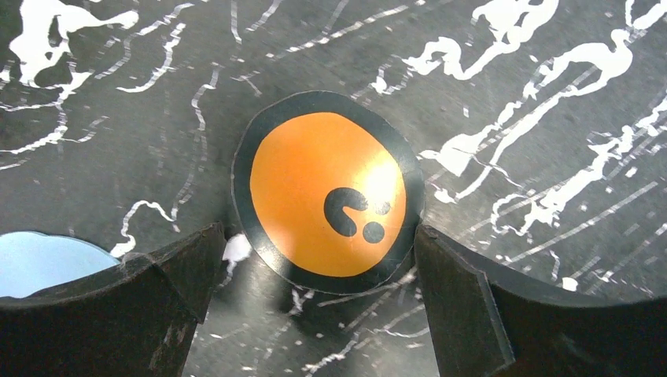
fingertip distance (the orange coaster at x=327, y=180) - 2.3 cm.
